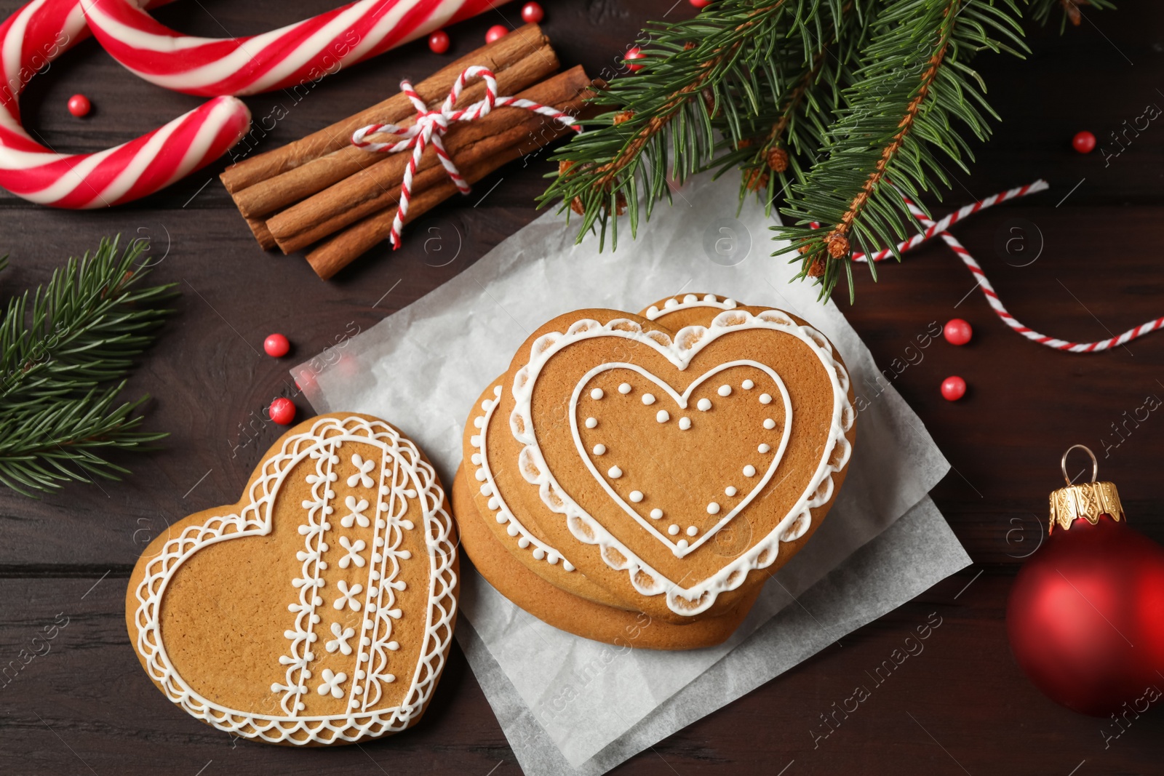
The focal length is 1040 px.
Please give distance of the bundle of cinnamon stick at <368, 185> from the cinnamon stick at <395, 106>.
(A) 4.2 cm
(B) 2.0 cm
B
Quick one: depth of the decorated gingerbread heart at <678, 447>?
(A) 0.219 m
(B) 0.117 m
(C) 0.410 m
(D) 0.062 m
A
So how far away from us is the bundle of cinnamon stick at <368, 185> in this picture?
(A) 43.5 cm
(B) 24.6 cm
B
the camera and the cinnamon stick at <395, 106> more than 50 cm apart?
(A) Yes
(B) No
B
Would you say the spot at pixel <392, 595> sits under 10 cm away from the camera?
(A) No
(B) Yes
A
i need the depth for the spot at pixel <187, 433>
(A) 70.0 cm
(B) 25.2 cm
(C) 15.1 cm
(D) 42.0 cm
B
